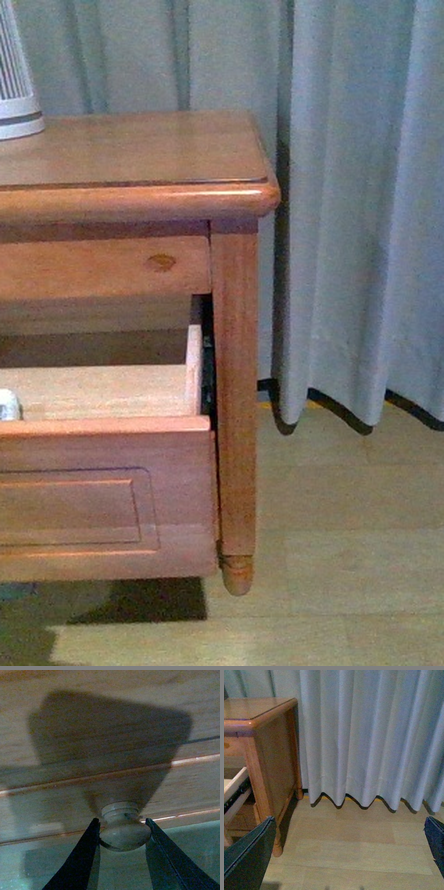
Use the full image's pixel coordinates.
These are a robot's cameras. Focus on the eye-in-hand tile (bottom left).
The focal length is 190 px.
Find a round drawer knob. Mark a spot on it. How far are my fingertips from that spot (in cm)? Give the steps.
Where the fingertips would meet: at (120, 826), depth: about 10.2 cm
Round drawer knob: at (124, 834), depth: about 8.2 cm
Forward = object depth - fingertip depth = 8.2 - 10.2 = -2.0 cm
Right of the fingertips: about 0.0 cm
Down from the fingertips: about 0.0 cm
Distance = sqrt(forward^2 + right^2 + down^2) = sqrt((-2.0)^2 + 0.0^2 + 0.0^2) = 2.0 cm
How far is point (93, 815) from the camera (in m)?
0.102
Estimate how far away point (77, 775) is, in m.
0.071
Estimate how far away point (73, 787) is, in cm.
7.6
